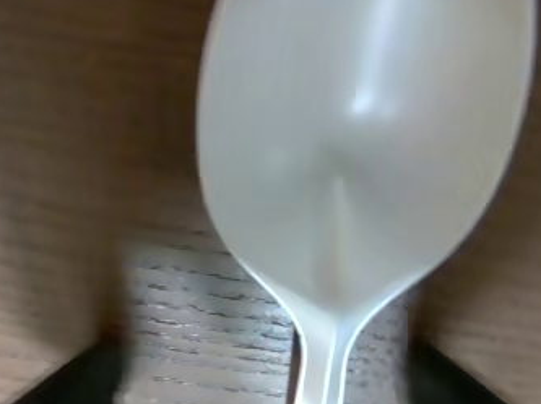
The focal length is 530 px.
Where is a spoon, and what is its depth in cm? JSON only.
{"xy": [369, 59], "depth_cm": 6.2}
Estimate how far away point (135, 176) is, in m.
0.078
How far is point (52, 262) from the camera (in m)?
0.085
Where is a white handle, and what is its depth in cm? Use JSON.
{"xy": [322, 395], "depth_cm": 9.2}
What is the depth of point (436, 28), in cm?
6.0
